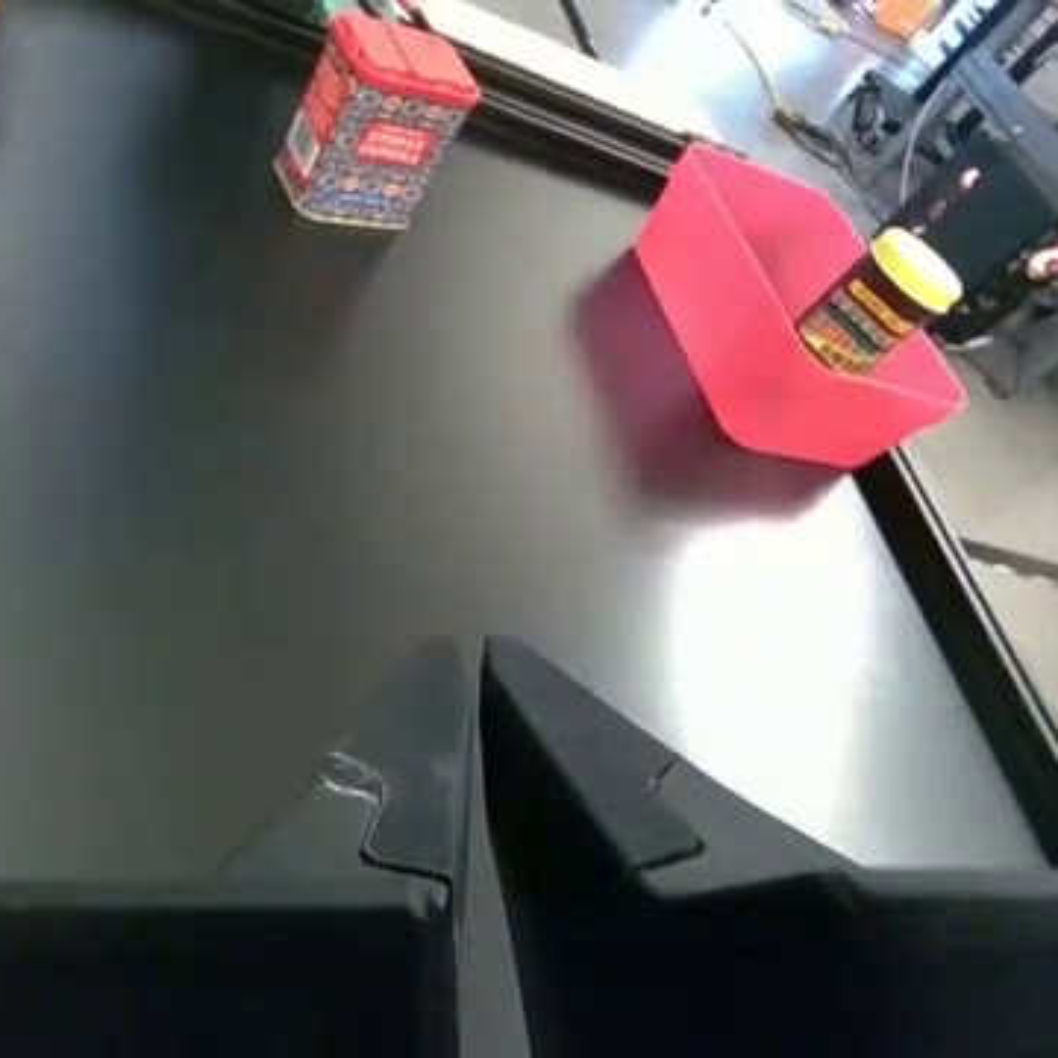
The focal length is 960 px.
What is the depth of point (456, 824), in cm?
6.6
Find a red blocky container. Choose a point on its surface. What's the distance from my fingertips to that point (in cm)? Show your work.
Where the fingertips would meet: pixel (494, 685), depth: about 10.9 cm
Red blocky container: pixel (730, 254), depth: about 50.9 cm
Ahead = object depth - fingertip depth = 50.9 - 10.9 = 40.0 cm
Right of the fingertips: about 16.5 cm
Down from the fingertips: about -16.1 cm
Distance = sqrt(ahead^2 + right^2 + down^2) = sqrt(40.0^2 + 16.5^2 + (-16.1)^2) = 46.2 cm
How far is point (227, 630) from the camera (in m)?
0.307
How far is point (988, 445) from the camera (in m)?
2.781
